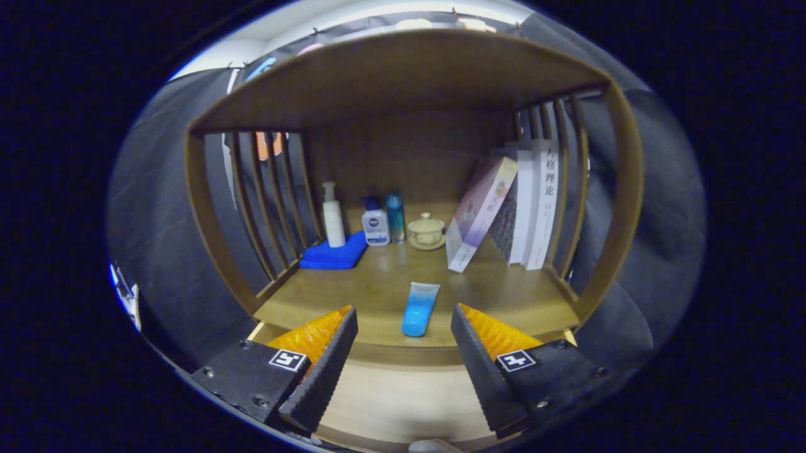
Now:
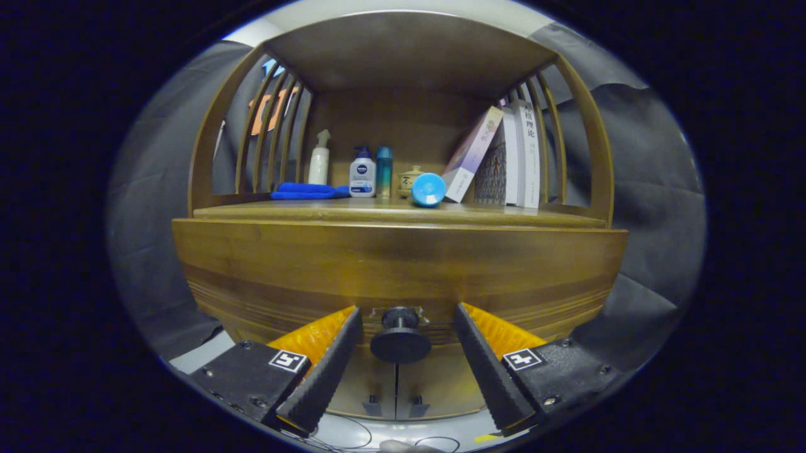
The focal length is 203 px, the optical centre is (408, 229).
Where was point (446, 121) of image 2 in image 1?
[456, 145]
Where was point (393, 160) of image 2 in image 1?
[403, 205]
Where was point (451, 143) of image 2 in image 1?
[462, 176]
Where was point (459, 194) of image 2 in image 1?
[462, 265]
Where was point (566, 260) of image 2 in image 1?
hidden
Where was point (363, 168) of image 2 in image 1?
[374, 222]
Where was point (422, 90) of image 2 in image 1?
[424, 111]
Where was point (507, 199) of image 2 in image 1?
[511, 261]
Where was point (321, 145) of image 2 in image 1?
[329, 197]
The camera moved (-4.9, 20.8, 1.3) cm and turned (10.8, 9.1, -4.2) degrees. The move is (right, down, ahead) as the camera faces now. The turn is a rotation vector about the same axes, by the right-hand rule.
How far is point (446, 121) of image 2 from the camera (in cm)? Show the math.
Match in image 1: (456, 145)
Lens distortion: too large to triangulate
Depth ≈ 44.6 cm
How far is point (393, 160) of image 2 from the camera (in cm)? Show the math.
Match in image 1: (403, 205)
Lens distortion: too large to triangulate
Depth ≈ 46.4 cm
